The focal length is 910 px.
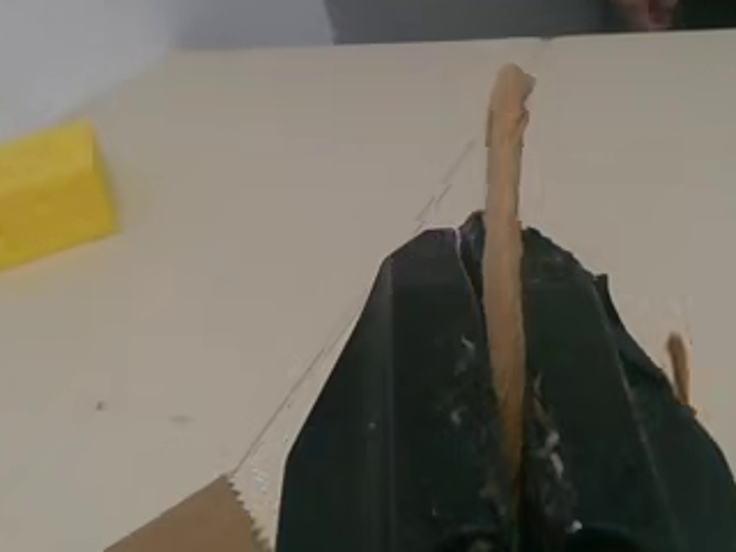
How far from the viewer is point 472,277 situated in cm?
7.6

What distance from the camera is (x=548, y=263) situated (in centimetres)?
7.8

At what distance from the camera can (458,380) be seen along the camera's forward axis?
6.6 centimetres

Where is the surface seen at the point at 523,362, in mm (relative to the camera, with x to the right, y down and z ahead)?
(12, 6, 68)

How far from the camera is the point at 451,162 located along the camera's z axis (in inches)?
21.65

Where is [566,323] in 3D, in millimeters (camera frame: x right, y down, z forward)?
(15, 4, 71)

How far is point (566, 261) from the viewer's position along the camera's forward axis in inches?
3.09

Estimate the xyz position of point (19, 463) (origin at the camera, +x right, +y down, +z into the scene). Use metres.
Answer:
(-0.151, 0.081, 0.409)

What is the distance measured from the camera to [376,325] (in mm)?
74

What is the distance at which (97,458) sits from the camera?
400mm

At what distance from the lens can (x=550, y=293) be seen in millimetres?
74

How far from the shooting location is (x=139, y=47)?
0.843 metres
